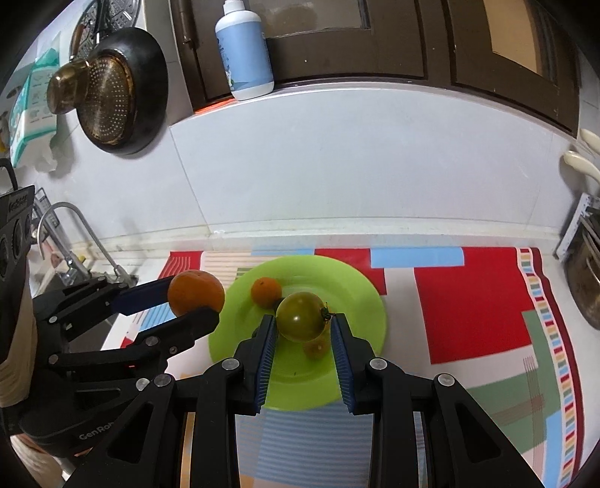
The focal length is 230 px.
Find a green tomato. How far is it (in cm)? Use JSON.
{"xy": [300, 322], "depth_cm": 11.1}
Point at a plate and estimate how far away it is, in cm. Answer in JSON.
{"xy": [300, 383], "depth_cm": 21.8}
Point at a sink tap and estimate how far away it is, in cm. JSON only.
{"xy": [119, 273], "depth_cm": 37.3}
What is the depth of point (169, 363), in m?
0.256
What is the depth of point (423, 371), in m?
0.210
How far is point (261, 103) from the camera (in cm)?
23.0
